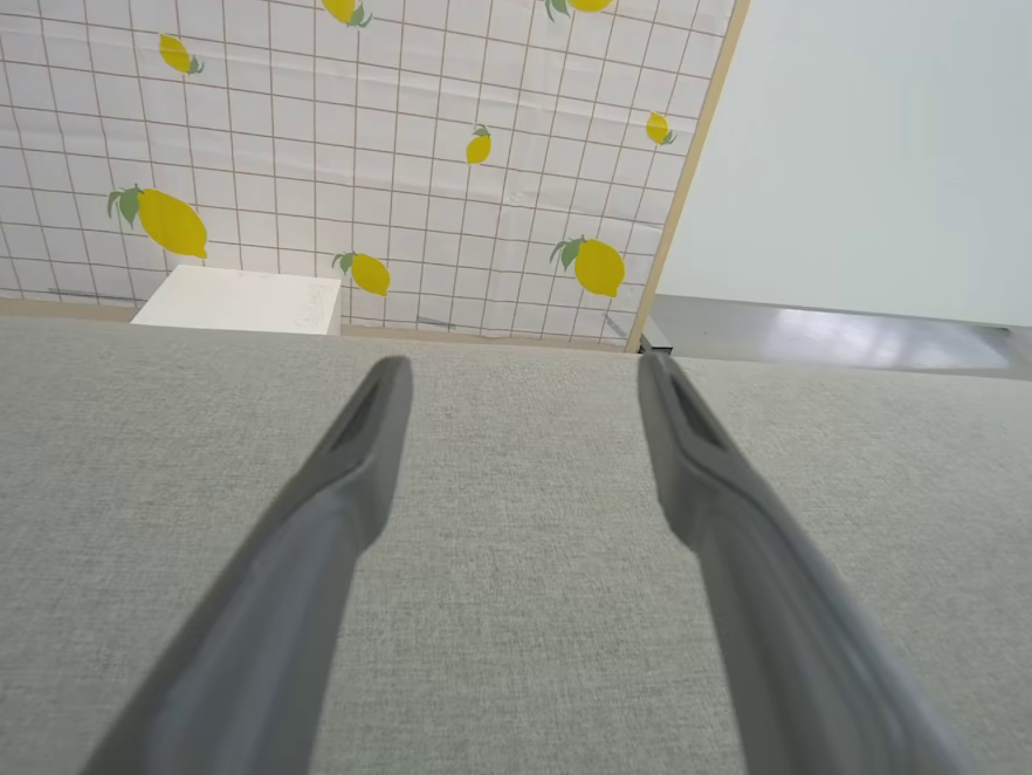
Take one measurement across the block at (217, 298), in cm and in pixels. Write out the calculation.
True size: about 23.0 cm
Edge pixels: (152, 294), (337, 306)
Apparent size = sqrt((337 - 152)^2 + (306 - 294)^2) = 185 px
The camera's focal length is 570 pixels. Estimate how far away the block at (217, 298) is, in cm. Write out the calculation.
Distance = focal length * true size / apparent size = 570 * 23.0 / 185 = 70.9 cm
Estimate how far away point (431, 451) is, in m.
0.246
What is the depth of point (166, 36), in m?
0.627
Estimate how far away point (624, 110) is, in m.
0.732
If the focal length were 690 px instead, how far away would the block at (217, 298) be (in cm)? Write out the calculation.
Distance = focal length * true size / apparent size = 690 * 23.0 / 185 = 85.8 cm
